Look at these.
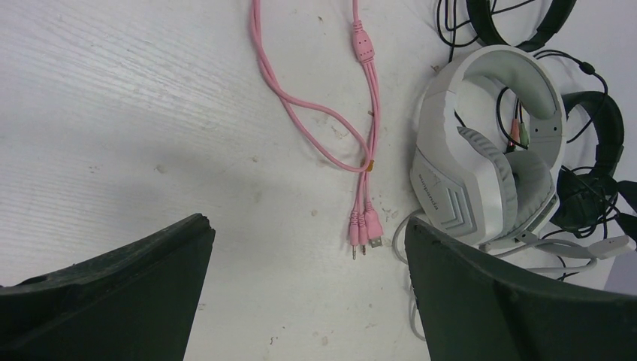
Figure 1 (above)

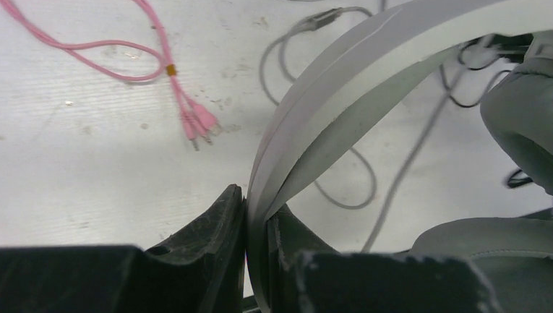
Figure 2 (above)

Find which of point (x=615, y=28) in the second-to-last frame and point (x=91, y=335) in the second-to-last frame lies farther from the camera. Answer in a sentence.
Between point (x=615, y=28) in the second-to-last frame and point (x=91, y=335) in the second-to-last frame, the one lying at greater depth is point (x=615, y=28) in the second-to-last frame.

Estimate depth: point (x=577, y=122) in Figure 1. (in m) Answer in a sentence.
Point (x=577, y=122) in Figure 1 is at a depth of 0.495 m.

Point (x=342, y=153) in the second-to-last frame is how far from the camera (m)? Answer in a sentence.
The distance between the lens and point (x=342, y=153) in the second-to-last frame is 0.308 m.

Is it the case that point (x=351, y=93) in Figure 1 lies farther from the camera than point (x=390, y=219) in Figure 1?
no

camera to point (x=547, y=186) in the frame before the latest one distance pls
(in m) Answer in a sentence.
The z-distance from the camera to point (x=547, y=186) in the frame before the latest one is 0.322 m.

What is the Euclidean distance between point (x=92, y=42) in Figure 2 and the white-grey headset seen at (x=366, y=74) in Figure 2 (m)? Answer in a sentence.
The distance of point (x=92, y=42) in Figure 2 from the white-grey headset seen at (x=366, y=74) in Figure 2 is about 0.335 m.

